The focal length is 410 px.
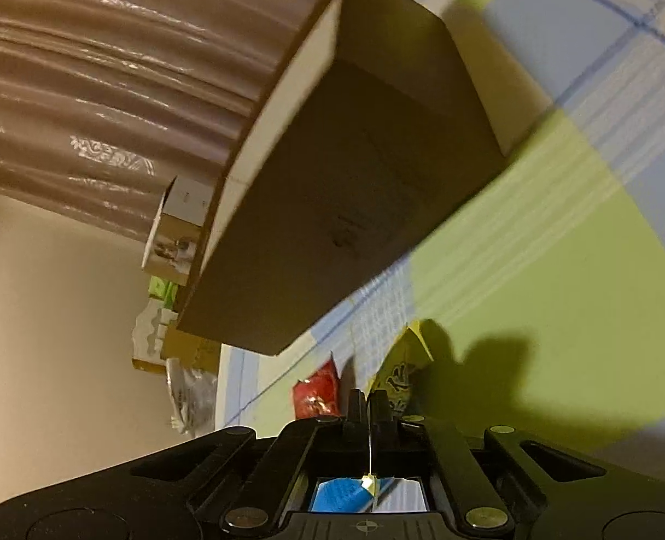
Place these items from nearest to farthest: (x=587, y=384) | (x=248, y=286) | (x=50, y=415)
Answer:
(x=587, y=384)
(x=248, y=286)
(x=50, y=415)

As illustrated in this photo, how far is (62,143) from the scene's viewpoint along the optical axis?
5.093 ft

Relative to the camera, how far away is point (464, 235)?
0.24 meters

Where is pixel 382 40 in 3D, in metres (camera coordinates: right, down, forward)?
(0.027, -0.140, 0.219)

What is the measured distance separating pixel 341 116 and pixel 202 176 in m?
1.72

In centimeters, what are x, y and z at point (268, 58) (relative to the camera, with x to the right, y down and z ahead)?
(-25.3, -79.5, 137.7)

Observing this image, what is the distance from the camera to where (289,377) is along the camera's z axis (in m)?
0.42

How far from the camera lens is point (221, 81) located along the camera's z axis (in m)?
1.41

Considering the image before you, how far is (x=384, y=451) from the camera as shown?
8.8 cm

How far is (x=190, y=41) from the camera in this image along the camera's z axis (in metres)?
1.30

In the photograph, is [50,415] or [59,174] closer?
[50,415]

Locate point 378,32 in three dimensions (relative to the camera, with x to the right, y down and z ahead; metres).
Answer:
(0.025, -0.150, 0.225)

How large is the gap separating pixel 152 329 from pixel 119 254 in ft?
2.12

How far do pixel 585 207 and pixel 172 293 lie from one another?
4.533 ft

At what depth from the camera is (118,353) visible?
177.1 centimetres

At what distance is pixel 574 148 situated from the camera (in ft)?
0.58

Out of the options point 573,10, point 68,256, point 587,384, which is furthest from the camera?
point 68,256

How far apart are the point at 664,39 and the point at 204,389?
1.43 m

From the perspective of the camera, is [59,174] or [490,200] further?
[59,174]

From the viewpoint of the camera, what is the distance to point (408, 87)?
19.5cm

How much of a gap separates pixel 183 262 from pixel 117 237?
1.68m

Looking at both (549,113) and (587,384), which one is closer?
(587,384)

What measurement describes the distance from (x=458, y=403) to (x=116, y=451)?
1.86 m
